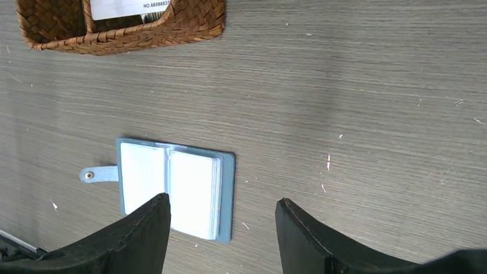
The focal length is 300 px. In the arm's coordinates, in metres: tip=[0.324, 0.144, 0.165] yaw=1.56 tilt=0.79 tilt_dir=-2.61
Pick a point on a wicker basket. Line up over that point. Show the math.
Wicker basket: pixel (59, 27)
Going straight down, the gripper lands at: (299, 153)
Error right in the image ≈ -0.258 m
Error up in the image ≈ 0.125 m
Image right, in the arm's axes = (cos(yaw), sin(yaw)) = (cos(1.56), sin(1.56)) = (0.011, 1.000)
Image up, in the arm's axes = (-sin(yaw), cos(yaw)) = (-1.000, 0.011)
Move = error right · image right + error up · image up = -0.258 · (0.011, 1.000) + 0.125 · (-1.000, 0.011) = (-0.128, -0.257) m
Goal = tip + move = (0.324, 0.144) + (-0.128, -0.257) = (0.196, -0.113) m
Distance to move = √((-0.128)² + (-0.257)²) = 0.287 m
Lined up to begin with (within 0.02 m)? 0.287 ≥ 0.02, so no
